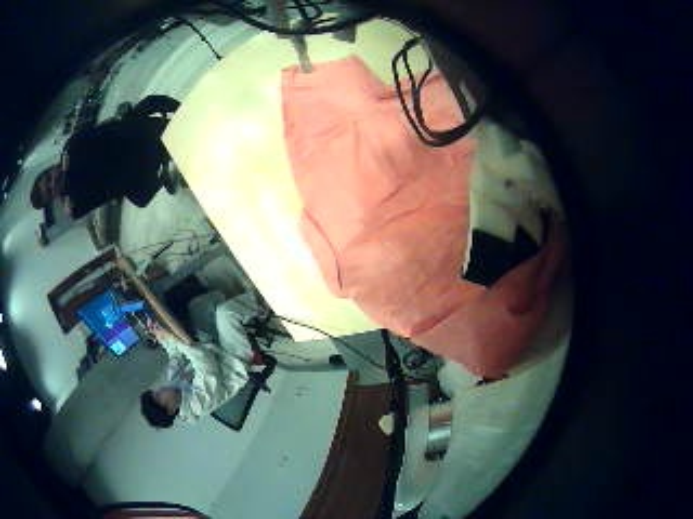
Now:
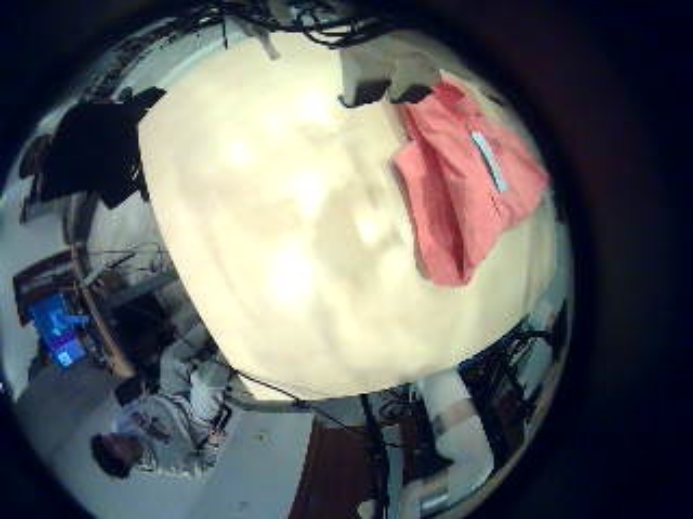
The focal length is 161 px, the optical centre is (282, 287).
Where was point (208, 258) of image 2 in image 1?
[253, 234]
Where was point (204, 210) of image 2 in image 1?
[244, 201]
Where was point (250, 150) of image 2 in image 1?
[269, 154]
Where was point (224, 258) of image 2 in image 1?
[264, 232]
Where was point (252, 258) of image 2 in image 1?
[283, 230]
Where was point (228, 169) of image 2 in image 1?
[256, 170]
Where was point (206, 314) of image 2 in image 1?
[255, 275]
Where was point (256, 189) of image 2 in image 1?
[279, 182]
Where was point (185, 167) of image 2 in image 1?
[221, 171]
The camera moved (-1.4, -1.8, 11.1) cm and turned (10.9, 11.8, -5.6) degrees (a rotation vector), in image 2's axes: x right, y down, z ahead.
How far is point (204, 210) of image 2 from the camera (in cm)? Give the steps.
In image 1: (244, 201)
Lens distortion: too large to triangulate
Depth by eye ≈ 22.1 cm
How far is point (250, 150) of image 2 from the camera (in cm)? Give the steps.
In image 1: (269, 154)
Lens distortion: too large to triangulate
Depth by eye ≈ 17.4 cm
